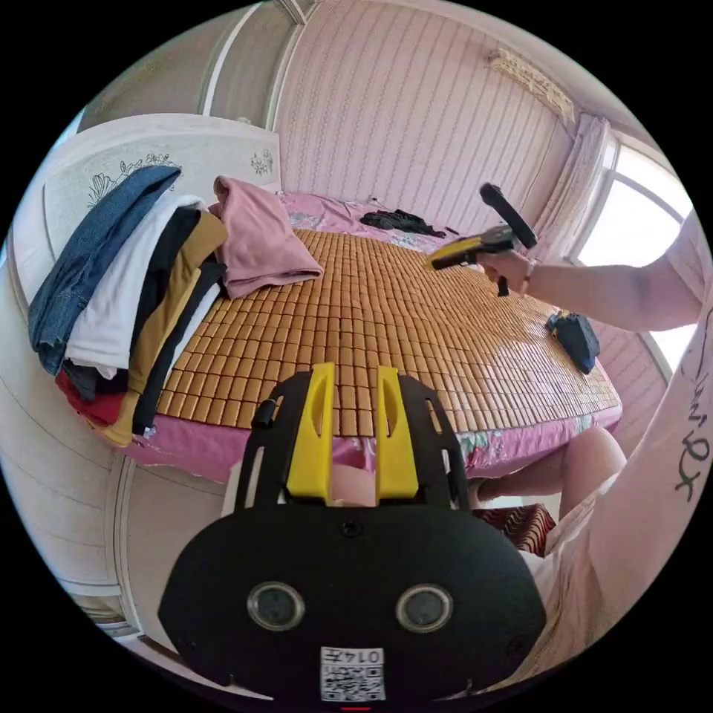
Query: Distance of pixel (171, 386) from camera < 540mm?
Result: yes
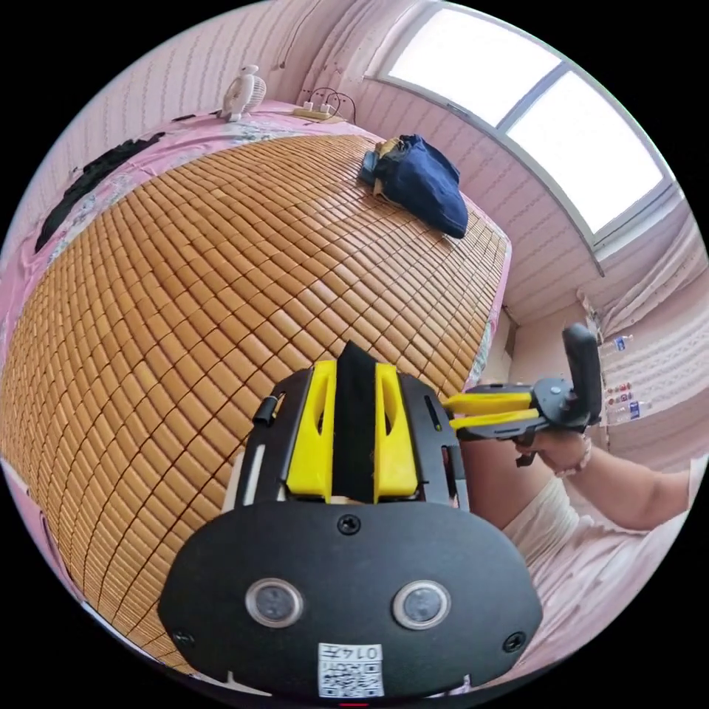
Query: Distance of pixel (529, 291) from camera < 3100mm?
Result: yes
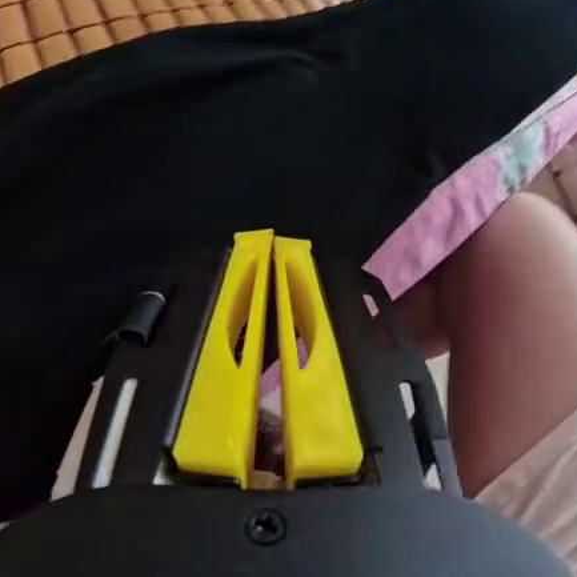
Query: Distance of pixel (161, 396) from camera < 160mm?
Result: yes
